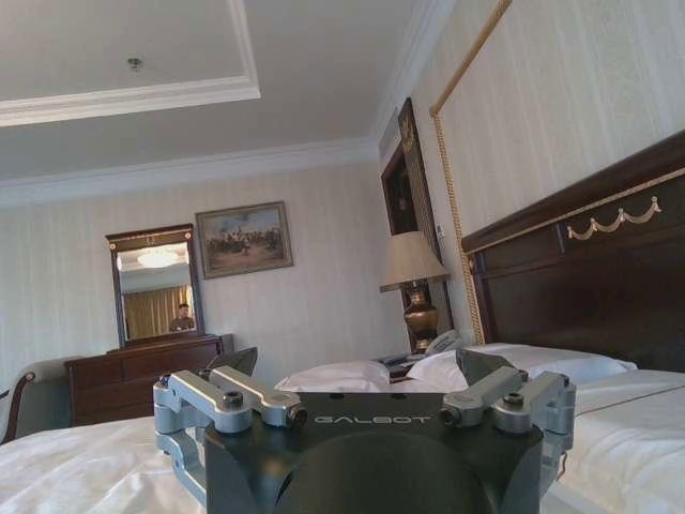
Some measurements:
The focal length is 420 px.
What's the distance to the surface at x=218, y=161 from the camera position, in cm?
363.5

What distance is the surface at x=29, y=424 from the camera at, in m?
2.734

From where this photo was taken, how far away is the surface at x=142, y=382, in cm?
294.9

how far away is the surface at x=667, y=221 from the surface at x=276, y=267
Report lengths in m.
2.911

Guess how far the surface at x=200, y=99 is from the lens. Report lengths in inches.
107.8

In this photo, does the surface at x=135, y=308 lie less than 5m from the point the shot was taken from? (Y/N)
Y

